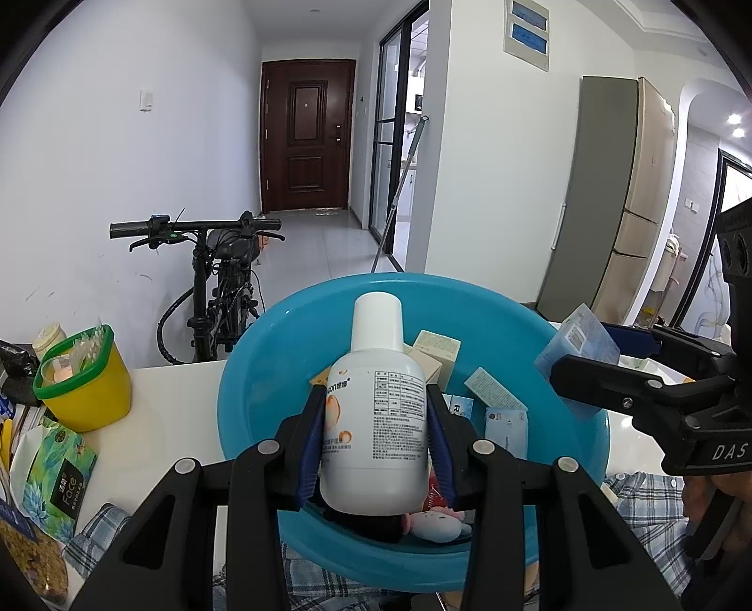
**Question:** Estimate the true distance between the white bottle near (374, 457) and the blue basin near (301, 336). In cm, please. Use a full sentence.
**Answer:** The segment joining the white bottle near (374, 457) and the blue basin near (301, 336) has a length of 23.9 cm.

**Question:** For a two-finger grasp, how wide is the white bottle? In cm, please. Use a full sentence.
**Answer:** The real-world width of the white bottle is close to 3.5 cm.

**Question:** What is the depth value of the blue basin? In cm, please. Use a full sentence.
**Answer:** The range from the camera to the blue basin is 30.7 cm.

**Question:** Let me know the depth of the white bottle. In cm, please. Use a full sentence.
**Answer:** The z-distance from the camera to the white bottle is 8.3 cm.

